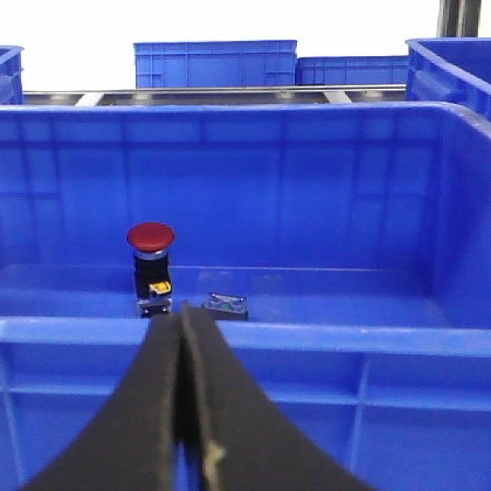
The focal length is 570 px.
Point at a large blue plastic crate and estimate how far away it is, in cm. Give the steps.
Location: (222, 63)
Edges: (136, 65), (295, 62)
Size in the image = √((295 − 136)² + (65 − 62)²) = 159 px
Real size ≈ 39.8 cm
Depth = focal length × real size ÷ size in the image = 570 × 39.8 ÷ 159 = 142.7 cm
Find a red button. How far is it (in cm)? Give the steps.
Location: (149, 236)
Edges: (128, 237), (174, 237)
Size in the image = 174 − 128 = 46 px
Real size ≈ 3.7 cm
Depth = focal length × real size ÷ size in the image = 570 × 3.7 ÷ 46 = 45.8 cm
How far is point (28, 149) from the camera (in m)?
0.512
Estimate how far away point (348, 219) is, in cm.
51.1
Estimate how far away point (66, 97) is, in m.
1.147
